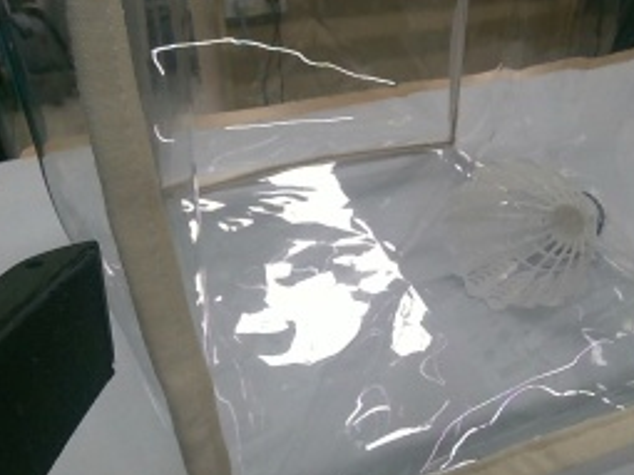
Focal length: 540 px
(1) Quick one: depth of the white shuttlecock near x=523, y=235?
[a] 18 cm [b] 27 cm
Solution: [b]
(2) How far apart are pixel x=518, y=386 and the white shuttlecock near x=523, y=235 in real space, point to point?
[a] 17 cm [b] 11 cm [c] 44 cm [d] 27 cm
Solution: [b]
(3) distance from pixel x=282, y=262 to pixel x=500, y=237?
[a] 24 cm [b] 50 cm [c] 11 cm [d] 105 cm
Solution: [c]
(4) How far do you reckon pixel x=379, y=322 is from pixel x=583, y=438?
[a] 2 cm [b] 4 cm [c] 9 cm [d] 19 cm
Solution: [c]
